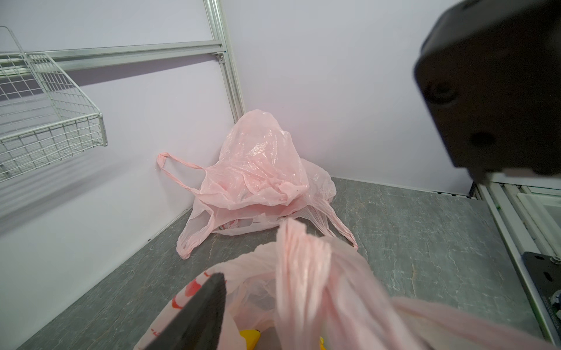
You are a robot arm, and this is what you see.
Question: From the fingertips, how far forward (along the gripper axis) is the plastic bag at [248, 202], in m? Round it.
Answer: 0.31 meters

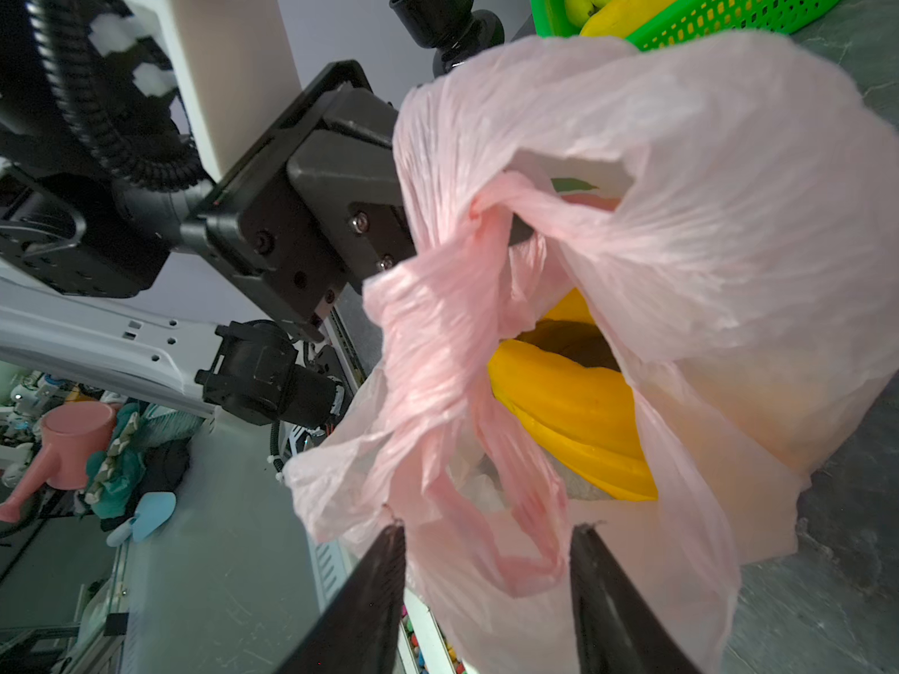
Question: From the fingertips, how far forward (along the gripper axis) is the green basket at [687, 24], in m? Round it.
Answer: 0.30 meters

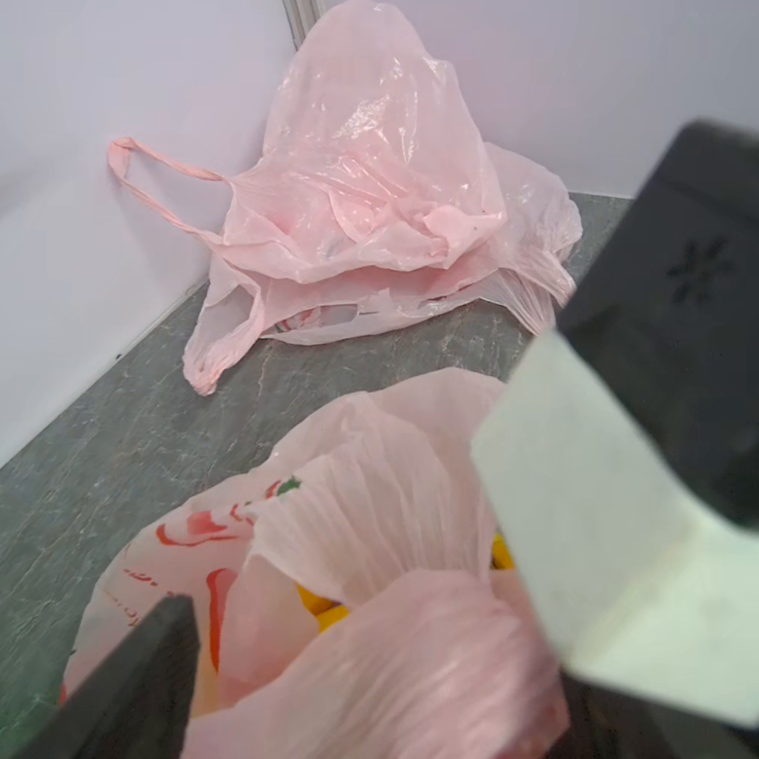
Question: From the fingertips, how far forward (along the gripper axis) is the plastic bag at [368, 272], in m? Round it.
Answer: 0.38 meters

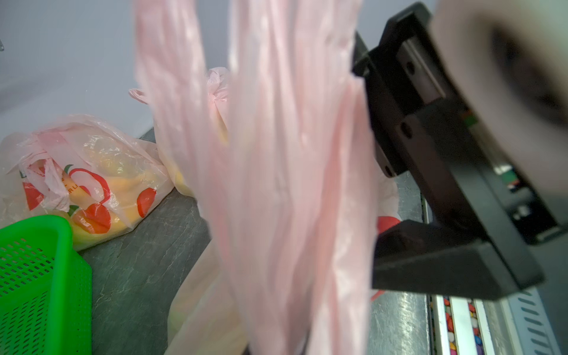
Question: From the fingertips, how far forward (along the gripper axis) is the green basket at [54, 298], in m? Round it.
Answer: 0.07 meters

